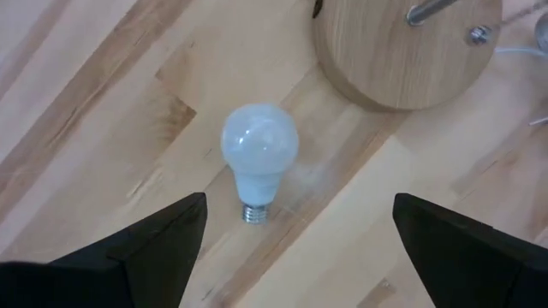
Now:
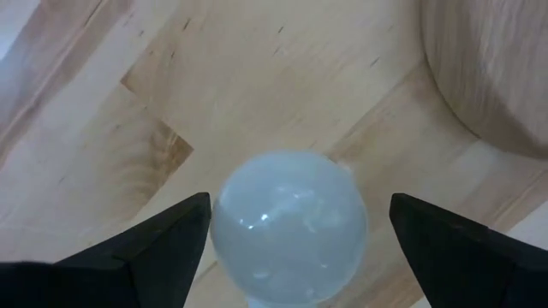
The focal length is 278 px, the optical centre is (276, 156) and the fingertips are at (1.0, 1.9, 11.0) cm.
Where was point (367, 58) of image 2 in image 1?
[291, 60]
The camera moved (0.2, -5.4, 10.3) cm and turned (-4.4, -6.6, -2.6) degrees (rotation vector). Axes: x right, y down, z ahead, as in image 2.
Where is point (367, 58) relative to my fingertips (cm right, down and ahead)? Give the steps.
Same point in image 1: (291, 60)
Lens distortion: small
Corrected for the turn = (291, 60) rotated by (4.4, 6.6, 2.6) degrees = (329, 35)
Parallax in x = 329 - 367 = -38 px
Pixels from centre = 329 - 276 = 53 px
Depth = (focal length * move right - pixels from centre * move ahead) / parallax = (278 * 0.2 - 53 * 10.3) / (-38) = (55.6 - 545.9) / (-38) = -490.3 / (-38) = 12.9 cm
Right of the camera = (x - centre x) * depth / focal length = (367 - 276) * 12.9 / 278 = 4.2 cm
Down from the camera = (y - centre y) * depth / focal length = (58 - 156) * 12.9 / 278 = -4.5 cm
Offset = (right, down, depth) - fingertips = (4.2, -4.5, 12.9) - (1.0, 1.9, 11.0) = (3.2, -6.4, 1.9) cm
Would the fingertips close on that exact spot? no
